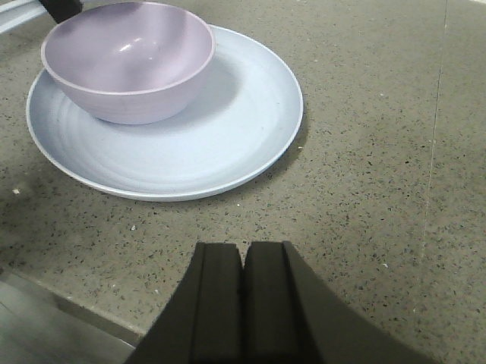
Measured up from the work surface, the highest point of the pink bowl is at 59 millimeters.
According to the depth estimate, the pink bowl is 361 millimeters from the camera.
